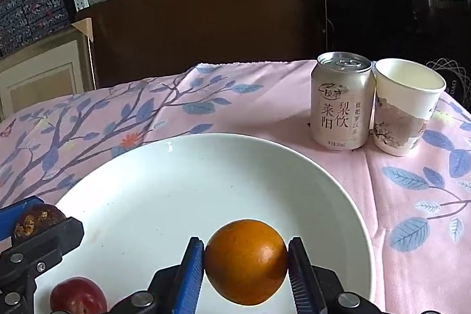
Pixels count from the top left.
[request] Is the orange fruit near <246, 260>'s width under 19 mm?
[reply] no
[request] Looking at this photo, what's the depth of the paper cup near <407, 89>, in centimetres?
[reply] 21.7
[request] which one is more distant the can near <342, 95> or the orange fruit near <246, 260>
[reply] can
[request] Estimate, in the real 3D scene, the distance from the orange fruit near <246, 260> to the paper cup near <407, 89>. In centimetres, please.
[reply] 20.6
